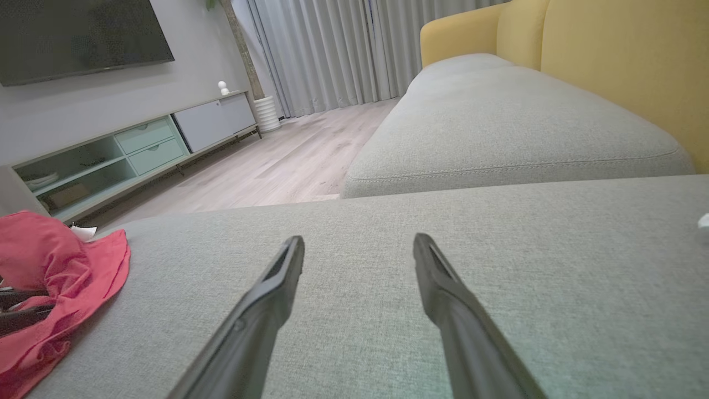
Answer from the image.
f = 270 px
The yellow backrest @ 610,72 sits 61 cm from the camera.
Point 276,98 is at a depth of 366 cm.
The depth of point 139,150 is 178 cm.
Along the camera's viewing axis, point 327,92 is 347 cm out.
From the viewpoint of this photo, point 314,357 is 15 cm away.
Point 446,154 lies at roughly 47 cm from the camera.
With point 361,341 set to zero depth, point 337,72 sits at 317 cm.
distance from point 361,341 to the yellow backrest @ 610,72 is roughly 85 cm
